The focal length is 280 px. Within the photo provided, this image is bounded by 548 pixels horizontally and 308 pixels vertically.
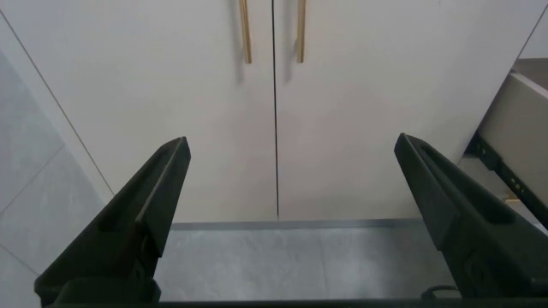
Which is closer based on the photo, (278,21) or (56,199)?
(278,21)

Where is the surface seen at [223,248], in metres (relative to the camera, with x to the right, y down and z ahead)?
(-0.134, 0.251, 0.761)

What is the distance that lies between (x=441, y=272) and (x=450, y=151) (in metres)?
0.362

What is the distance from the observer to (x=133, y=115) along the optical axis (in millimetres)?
476

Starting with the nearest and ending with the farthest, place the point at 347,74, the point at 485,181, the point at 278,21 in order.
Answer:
the point at 278,21 < the point at 347,74 < the point at 485,181

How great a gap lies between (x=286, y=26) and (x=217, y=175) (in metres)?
0.325

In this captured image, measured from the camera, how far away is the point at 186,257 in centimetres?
74.4

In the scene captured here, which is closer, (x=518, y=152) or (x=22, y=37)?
(x=22, y=37)

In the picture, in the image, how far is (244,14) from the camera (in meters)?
0.355

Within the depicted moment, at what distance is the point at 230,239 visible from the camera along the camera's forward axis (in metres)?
0.778

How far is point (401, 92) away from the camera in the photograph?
0.459 metres

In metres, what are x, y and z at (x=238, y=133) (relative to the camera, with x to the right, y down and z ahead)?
(-0.061, -0.043, 0.506)

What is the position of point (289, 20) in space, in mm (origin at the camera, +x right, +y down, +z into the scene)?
(25, -188, 377)

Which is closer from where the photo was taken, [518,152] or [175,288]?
[518,152]

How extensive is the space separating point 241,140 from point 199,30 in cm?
20.2

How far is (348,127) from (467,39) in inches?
8.54

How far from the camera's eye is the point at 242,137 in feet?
1.679

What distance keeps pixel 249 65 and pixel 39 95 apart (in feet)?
1.162

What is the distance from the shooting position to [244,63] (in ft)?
1.368

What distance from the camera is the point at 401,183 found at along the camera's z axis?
61.1cm

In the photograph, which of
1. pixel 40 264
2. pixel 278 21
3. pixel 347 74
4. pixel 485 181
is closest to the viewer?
pixel 278 21

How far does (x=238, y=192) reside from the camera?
0.615 m

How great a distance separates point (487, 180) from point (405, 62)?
15.06 inches
